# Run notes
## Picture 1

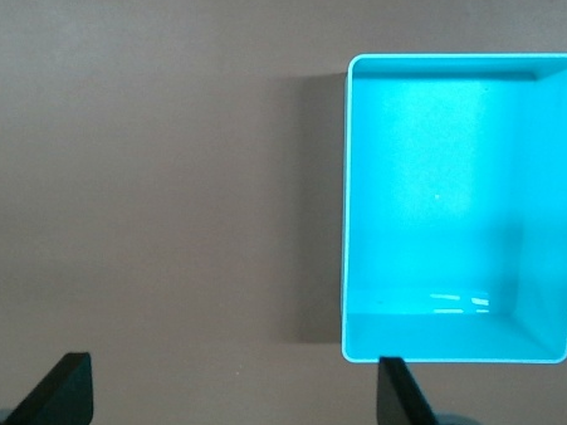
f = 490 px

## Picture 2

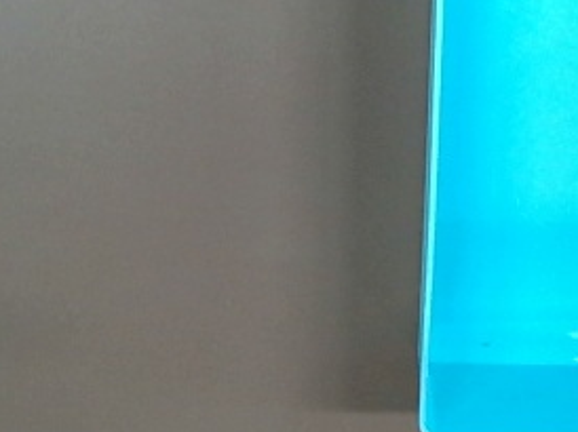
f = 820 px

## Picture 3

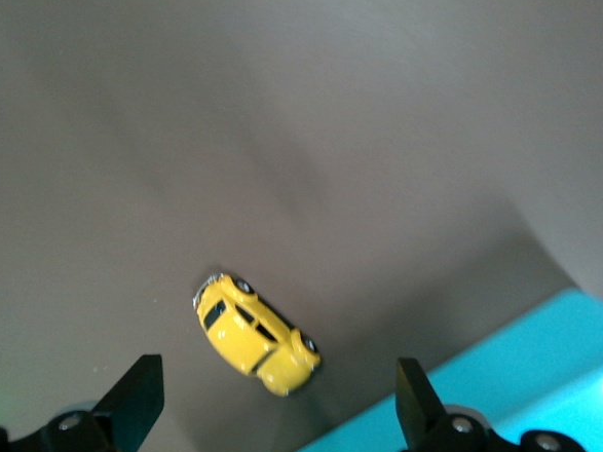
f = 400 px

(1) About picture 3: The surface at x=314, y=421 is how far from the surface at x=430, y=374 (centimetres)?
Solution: ~10.5 cm
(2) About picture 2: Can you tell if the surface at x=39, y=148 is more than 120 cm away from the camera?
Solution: no
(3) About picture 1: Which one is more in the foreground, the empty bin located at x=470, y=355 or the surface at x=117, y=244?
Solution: the empty bin located at x=470, y=355
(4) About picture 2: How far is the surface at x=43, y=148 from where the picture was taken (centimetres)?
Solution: ~58.7 cm
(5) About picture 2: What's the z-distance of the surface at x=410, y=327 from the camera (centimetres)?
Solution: ~60.4 cm
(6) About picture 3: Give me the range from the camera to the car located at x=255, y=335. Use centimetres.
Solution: ~29.2 cm
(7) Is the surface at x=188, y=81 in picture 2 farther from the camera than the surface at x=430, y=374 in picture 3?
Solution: yes
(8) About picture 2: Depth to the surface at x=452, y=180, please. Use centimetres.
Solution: ~57.6 cm
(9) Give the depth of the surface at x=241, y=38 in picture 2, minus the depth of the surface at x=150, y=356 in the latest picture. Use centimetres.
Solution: 41.6 cm
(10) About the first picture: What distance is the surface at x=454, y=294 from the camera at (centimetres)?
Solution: ~61.8 cm
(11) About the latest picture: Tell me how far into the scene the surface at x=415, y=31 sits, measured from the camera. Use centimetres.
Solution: ~26.5 cm
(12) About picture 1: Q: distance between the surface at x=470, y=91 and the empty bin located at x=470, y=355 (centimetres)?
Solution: ~29.7 cm
